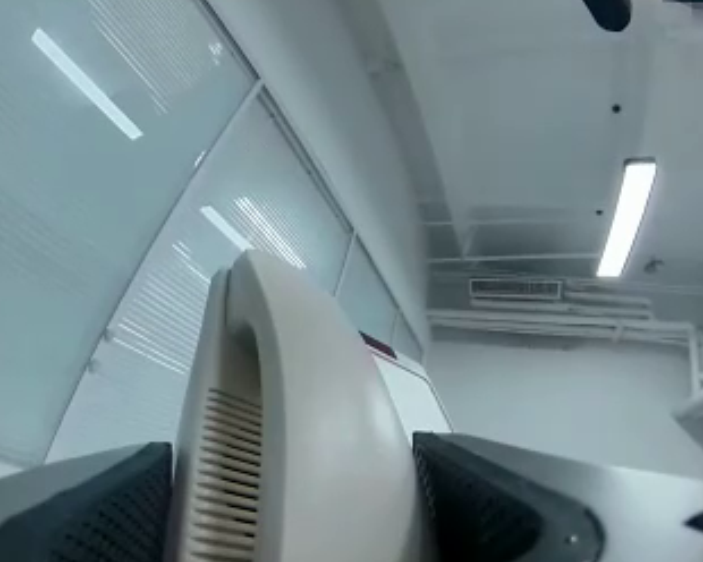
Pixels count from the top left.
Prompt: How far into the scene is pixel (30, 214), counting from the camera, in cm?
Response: 57.1

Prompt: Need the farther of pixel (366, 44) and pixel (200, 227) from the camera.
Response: pixel (366, 44)

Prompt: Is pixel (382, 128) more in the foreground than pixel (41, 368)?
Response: No

